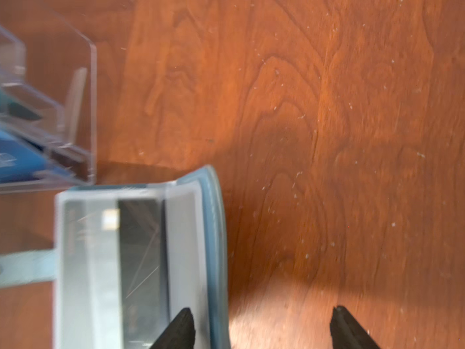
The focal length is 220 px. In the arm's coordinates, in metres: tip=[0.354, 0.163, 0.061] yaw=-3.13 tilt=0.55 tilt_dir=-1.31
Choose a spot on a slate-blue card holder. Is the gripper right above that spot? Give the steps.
Slate-blue card holder: at (113, 274)
Where the gripper would land: (271, 281)
Error right in the picture ~ -0.089 m
Error up in the picture ~ 0.009 m
Picture right, in the arm's axes = (cos(yaw), sin(yaw)) = (cos(-3.13), sin(-3.13)) = (-1.000, -0.012)
Picture up, in the arm's axes = (-sin(yaw), cos(yaw)) = (0.012, -1.000)
Move = error right * picture right + error up * picture up = -0.089 * (-1.000, -0.012) + 0.009 * (0.012, -1.000) = (0.089, -0.008) m
Goal = tip + move = (0.354, 0.163) + (0.089, -0.008) = (0.443, 0.155) m
Length of the move = sqrt(0.089**2 + (-0.008)**2) = 0.089 m
Lined up (within 0.02 m)? 0.089 >= 0.02, so no
